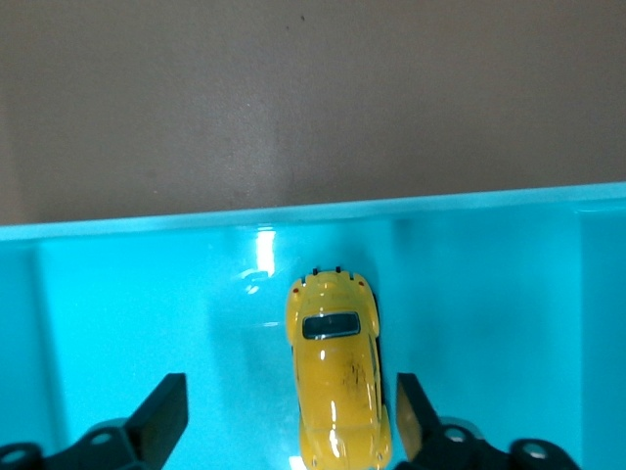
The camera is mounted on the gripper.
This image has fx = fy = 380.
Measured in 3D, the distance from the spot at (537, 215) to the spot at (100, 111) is 23.3 cm.
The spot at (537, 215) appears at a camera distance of 18.9 cm.
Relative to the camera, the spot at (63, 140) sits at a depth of 20.1 cm.
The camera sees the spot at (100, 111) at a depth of 19.9 cm.
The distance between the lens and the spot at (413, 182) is 19.3 cm.
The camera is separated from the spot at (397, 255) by 19.4 cm.
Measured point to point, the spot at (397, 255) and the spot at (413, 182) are 3.8 cm apart.
